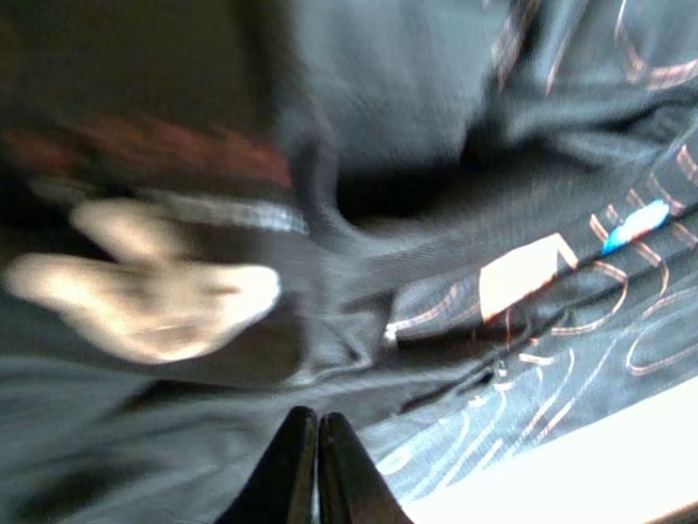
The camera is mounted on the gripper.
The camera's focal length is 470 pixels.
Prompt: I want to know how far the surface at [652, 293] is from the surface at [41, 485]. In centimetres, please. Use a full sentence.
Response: The estimated distance from the surface at [41, 485] to the surface at [652, 293] is 21.4 centimetres.

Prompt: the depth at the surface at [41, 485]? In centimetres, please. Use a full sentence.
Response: The camera is separated from the surface at [41, 485] by 15.5 centimetres.

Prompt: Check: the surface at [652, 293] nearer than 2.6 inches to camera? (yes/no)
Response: no

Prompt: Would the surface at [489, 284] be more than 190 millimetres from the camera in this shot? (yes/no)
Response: no

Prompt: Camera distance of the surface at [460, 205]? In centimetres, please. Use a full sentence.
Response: The distance between the lens and the surface at [460, 205] is 12.7 centimetres.

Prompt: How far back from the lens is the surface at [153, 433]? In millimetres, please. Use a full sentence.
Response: In camera coordinates, the surface at [153, 433] has a depth of 150 millimetres.

